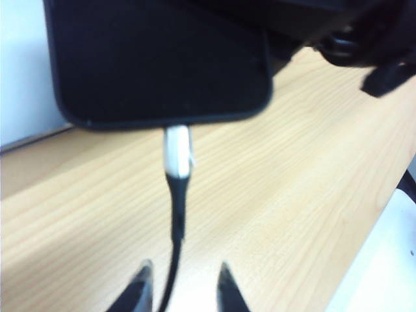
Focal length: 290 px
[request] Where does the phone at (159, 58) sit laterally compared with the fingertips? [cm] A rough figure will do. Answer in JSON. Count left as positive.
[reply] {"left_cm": 1}
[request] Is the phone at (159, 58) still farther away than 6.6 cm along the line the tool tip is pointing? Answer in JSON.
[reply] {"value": false}
